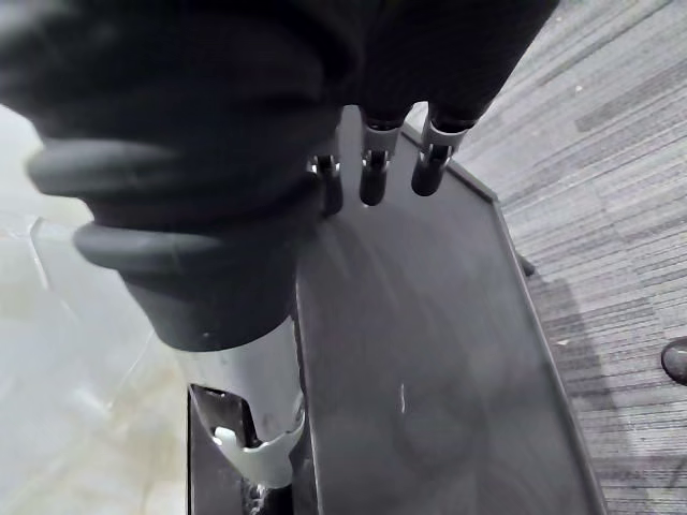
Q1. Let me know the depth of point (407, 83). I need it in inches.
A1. ~2.6in.

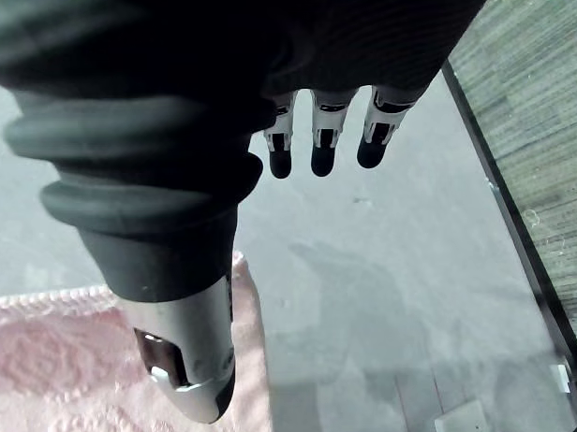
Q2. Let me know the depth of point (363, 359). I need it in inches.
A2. ~9.8in.

